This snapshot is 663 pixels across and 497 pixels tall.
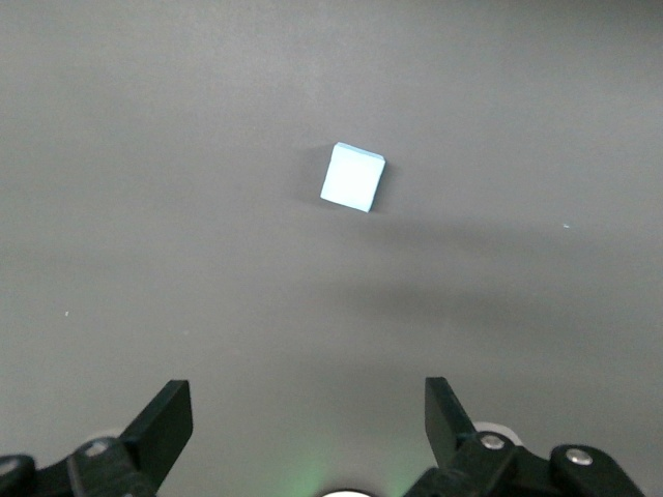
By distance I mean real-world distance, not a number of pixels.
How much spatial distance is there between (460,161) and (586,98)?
0.512 ft

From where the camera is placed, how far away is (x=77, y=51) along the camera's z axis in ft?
1.588

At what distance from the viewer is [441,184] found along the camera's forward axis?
50.5 centimetres

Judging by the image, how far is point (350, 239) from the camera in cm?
53.6

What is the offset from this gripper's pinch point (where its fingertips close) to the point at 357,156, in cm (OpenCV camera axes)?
(3.6, -16.8, 27.8)

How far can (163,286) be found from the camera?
578 millimetres

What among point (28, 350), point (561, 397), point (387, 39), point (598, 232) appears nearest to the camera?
point (387, 39)

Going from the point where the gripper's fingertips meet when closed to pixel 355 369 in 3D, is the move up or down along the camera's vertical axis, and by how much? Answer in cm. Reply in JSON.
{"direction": "down", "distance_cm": 11.2}

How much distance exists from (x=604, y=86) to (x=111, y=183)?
0.622 meters

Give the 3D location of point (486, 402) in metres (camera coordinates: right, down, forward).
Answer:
(0.229, 0.226, 0.603)

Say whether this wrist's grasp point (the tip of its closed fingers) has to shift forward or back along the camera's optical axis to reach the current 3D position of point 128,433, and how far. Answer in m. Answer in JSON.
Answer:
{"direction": "back", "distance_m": 0.049}

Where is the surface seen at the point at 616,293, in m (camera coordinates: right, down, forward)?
(0.380, 0.055, 0.535)

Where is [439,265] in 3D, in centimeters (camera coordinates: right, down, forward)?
(14.1, 1.7, 53.9)

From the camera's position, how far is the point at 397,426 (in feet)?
2.064

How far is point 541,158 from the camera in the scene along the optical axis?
1.598ft

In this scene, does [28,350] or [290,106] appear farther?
[28,350]

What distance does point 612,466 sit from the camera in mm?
96

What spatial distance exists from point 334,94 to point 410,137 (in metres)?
0.106

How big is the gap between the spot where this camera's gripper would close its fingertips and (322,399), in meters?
0.487

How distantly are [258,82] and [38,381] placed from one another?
59.4 cm

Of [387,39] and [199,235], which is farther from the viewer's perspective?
[199,235]

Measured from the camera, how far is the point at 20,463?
10.1 cm

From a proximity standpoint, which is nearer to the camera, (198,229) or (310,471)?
(198,229)

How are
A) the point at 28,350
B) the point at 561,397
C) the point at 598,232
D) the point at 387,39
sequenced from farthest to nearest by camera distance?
the point at 28,350, the point at 561,397, the point at 598,232, the point at 387,39

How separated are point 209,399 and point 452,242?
445 millimetres

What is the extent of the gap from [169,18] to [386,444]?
0.670 meters

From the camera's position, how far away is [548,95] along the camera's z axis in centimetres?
46.4
